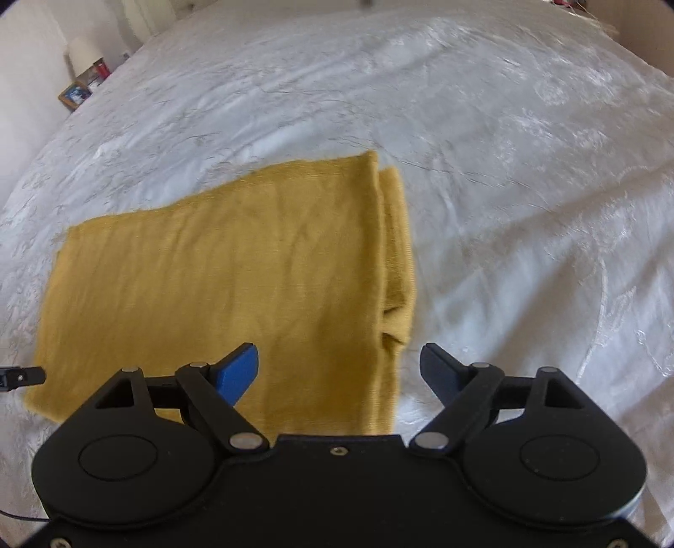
Q: Looking at this photo, what's the depth of pixel [448, 172]?
A: 22.9 centimeters.
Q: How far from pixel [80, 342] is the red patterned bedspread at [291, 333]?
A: No red patterned bedspread in this image.
Q: Let me know the depth of pixel [538, 355].
A: 15.0 centimeters.
